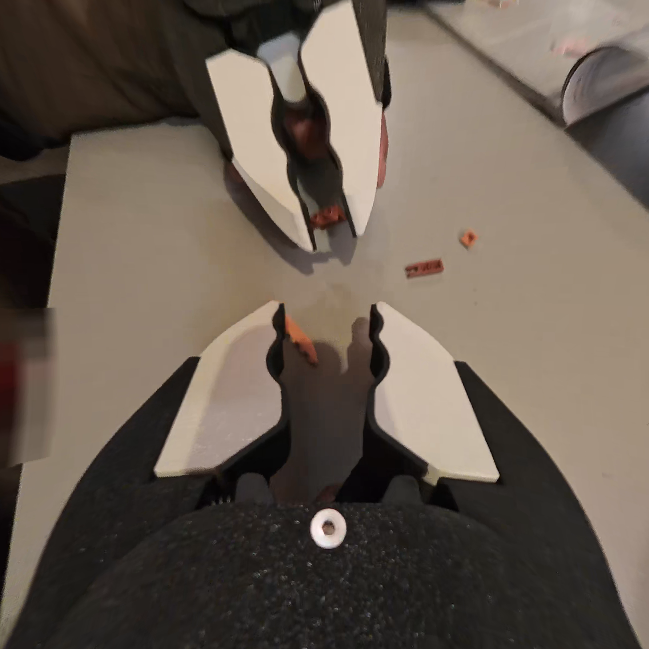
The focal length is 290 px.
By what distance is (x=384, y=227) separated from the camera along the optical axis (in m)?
0.201

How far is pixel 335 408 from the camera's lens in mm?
163

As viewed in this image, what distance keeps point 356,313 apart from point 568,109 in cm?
22.0

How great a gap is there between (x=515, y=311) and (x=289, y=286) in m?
0.140

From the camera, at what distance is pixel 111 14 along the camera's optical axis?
7.29 inches

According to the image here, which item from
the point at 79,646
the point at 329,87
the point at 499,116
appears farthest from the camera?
the point at 499,116

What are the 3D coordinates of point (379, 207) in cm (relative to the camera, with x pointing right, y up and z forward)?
(3.9, 8.3, 20.7)

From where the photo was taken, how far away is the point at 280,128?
0.471ft

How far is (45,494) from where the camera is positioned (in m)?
0.158

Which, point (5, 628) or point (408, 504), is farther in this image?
point (5, 628)

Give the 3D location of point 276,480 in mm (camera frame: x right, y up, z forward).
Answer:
(-25, -81, 153)

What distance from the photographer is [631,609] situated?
0.410 ft

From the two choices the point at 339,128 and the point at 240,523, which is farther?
the point at 339,128

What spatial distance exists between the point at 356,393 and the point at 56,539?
13.1cm

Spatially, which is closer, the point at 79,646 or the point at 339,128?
the point at 79,646

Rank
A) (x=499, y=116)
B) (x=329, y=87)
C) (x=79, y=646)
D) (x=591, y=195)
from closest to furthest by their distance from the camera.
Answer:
(x=79, y=646) < (x=329, y=87) < (x=591, y=195) < (x=499, y=116)

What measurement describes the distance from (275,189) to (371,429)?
0.382 ft

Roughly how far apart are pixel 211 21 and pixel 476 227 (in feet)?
0.587

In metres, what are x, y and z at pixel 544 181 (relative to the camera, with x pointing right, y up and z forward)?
(0.155, 0.100, 0.203)

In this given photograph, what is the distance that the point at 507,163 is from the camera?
0.211 m

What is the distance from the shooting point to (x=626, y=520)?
0.446 feet

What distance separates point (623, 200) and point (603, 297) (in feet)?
0.256

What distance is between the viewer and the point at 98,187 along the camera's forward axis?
23.1cm
